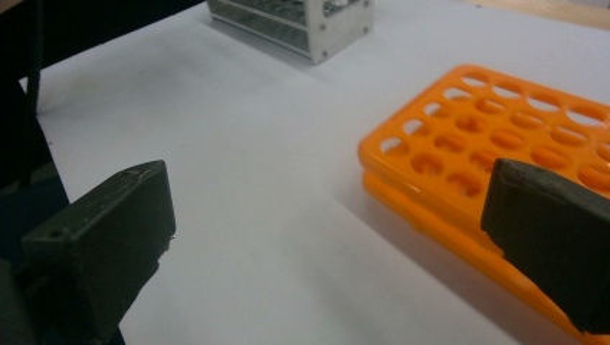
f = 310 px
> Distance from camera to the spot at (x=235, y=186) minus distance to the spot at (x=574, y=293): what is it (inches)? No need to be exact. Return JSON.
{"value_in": 7}
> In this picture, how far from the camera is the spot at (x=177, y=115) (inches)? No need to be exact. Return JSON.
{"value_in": 13}
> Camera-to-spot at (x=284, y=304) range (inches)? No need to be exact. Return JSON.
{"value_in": 7}
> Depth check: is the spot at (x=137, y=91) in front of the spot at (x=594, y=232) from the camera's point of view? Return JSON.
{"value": false}
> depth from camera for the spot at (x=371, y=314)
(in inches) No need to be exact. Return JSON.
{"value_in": 7}
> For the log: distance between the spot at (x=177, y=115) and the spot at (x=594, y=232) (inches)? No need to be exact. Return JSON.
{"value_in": 13}
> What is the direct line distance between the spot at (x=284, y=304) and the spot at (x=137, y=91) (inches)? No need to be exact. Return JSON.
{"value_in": 13}
